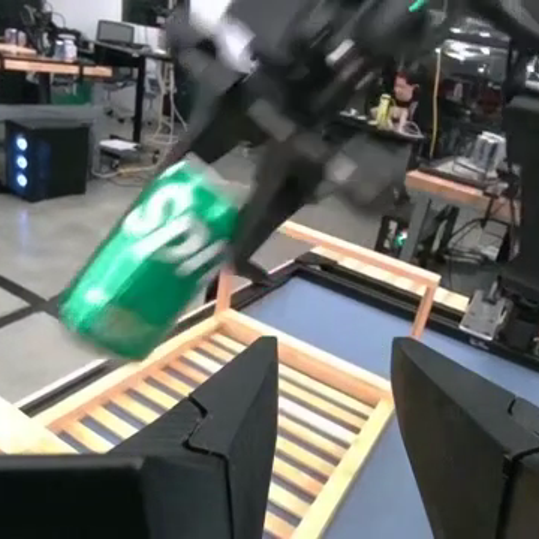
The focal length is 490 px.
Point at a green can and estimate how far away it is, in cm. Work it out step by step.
Pixel: (157, 259)
Opposite edges: (91, 344), (218, 182)
Size in pixels = √((218 - 91)² + (344 - 182)²) = 206 px
Physical size ≈ 11.4 cm
Depth = focal length · physical size / size in pixels = 490 · 11.4 / 206 = 27.1 cm
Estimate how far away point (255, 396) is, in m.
0.075
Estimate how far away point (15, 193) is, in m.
3.182
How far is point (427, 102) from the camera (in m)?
3.838
